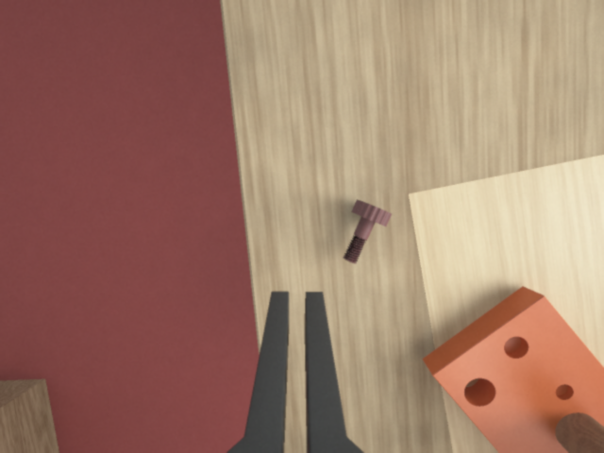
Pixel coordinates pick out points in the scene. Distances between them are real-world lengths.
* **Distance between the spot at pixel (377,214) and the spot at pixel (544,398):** 157 millimetres
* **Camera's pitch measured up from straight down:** 7°
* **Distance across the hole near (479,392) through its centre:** 19 millimetres
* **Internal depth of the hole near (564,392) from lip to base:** 4 millimetres
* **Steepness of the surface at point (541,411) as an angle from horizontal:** 0°
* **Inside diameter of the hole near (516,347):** 15 millimetres
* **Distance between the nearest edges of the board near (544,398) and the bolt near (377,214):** 85 millimetres
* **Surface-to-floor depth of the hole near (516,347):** 7 millimetres
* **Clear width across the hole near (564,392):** 11 millimetres
